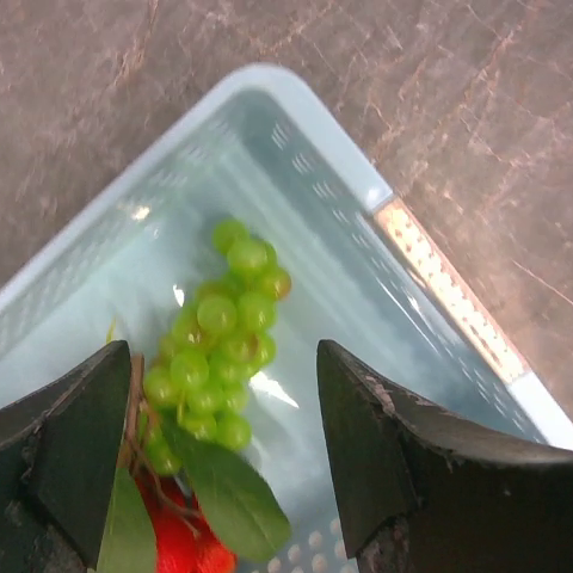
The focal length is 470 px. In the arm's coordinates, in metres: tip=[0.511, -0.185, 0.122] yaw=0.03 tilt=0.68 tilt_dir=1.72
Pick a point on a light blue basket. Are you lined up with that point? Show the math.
Light blue basket: at (259, 154)
Spot straight below the gripper: (235, 298)
Gap right in the image ≈ 0.010 m
Gap up in the image ≈ 0.066 m
Image right, in the arm's axes = (cos(yaw), sin(yaw)) = (cos(0.03), sin(0.03)) = (1.000, 0.030)
Image up, in the arm's axes = (-sin(yaw), cos(yaw)) = (-0.030, 1.000)
Move = gap right · image right + gap up · image up = 0.010 · (1.000, 0.030) + 0.066 · (-0.030, 1.000) = (0.008, 0.066) m
Goal = tip + move = (0.511, -0.185) + (0.008, 0.066) = (0.519, -0.119) m
Length of the move = √(0.008² + 0.066²) = 0.066 m
Lined up (within 0.02 m)? 0.066 ≥ 0.02, so no
